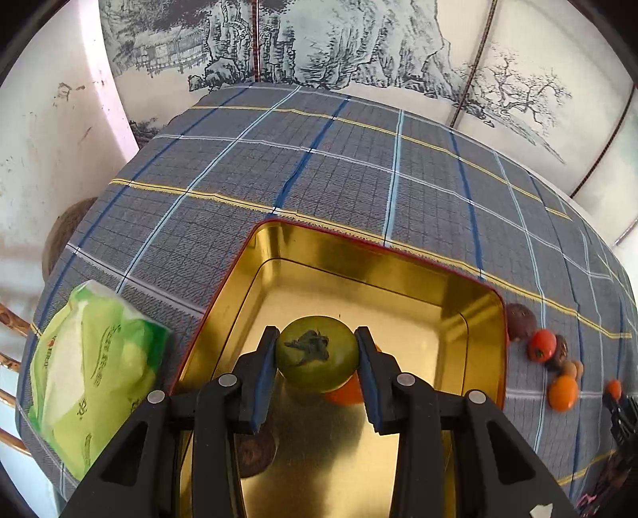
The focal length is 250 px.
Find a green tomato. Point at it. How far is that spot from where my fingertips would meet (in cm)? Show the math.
Where the fingertips would meet: pixel (317, 335), depth ≈ 13.1 cm
Green tomato: pixel (318, 349), depth ≈ 9.1 cm
Forward = object depth - fingertip depth = 9.1 - 13.1 = -4.0 cm
Right of the fingertips ≈ 0.0 cm
Down from the fingertips ≈ -0.5 cm
Straight-line distance = √(forward² + right² + down²) = √((-4.0)² + 0.0² + (-0.5)²) = 4.0 cm
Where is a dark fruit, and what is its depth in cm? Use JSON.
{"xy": [521, 320], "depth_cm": 15.1}
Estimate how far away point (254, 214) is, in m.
0.21
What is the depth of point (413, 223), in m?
0.22
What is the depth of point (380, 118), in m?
0.34
